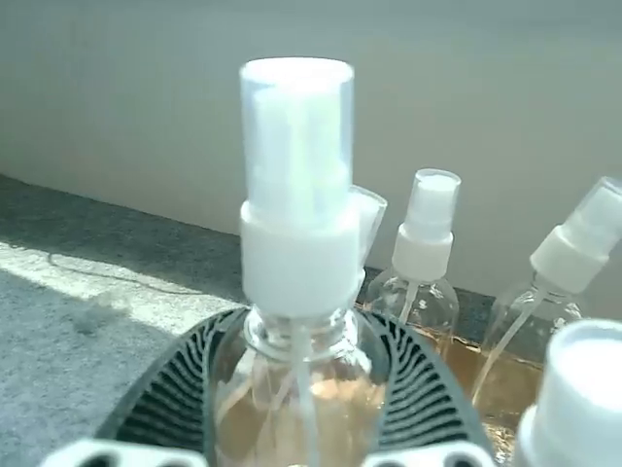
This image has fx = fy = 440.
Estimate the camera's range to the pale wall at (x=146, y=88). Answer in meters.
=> 0.42 m
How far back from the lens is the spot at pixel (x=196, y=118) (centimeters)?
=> 41 cm
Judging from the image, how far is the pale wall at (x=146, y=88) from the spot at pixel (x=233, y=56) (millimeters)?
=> 104 mm
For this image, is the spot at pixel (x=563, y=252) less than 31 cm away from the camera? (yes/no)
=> Yes
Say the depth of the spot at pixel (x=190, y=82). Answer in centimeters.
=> 40 cm
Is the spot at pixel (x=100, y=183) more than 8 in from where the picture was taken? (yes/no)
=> Yes
